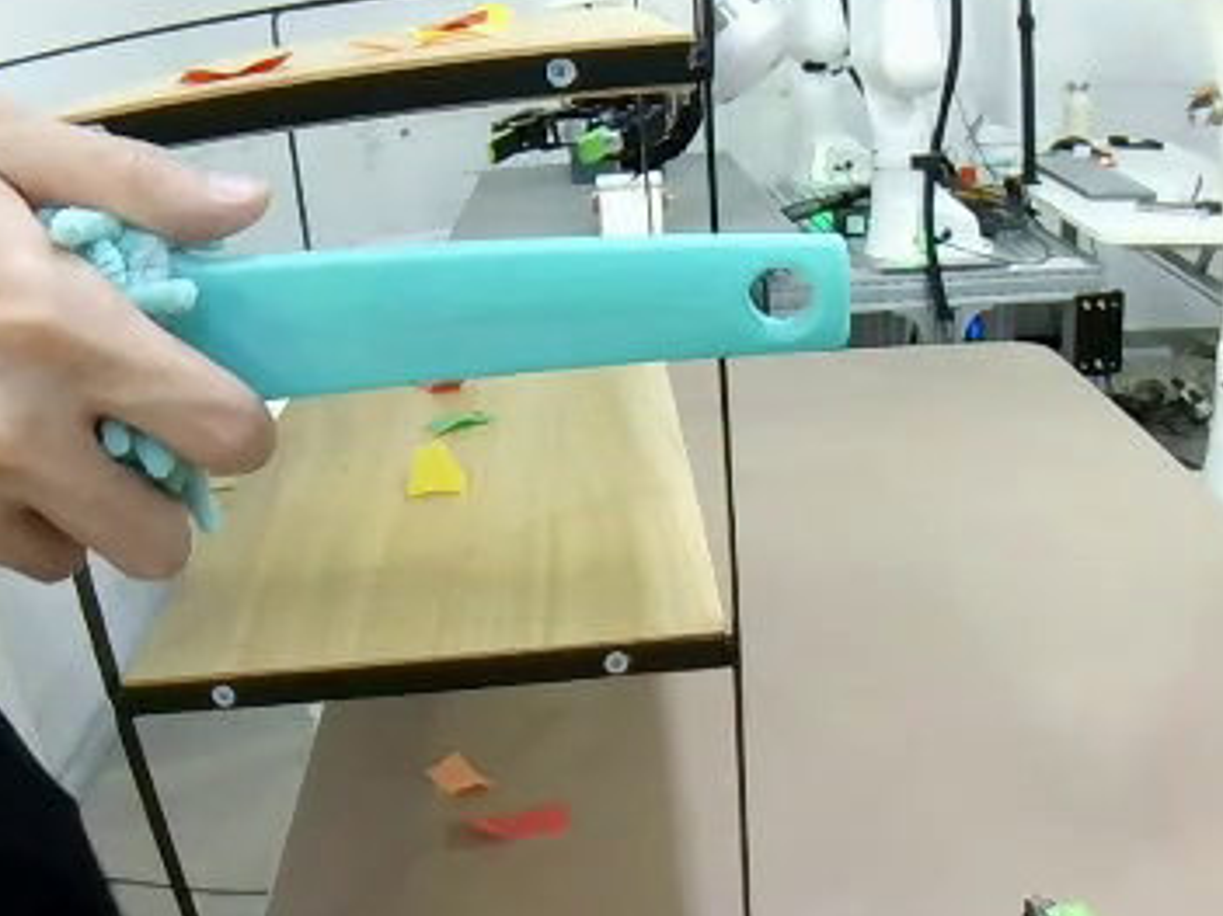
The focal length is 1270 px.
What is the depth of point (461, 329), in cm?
26.1
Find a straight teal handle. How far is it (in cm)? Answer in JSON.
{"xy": [350, 318], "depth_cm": 25.7}
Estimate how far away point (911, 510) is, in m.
0.841
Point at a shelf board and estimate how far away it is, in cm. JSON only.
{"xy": [329, 81], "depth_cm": 30.9}
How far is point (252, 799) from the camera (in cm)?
196.6
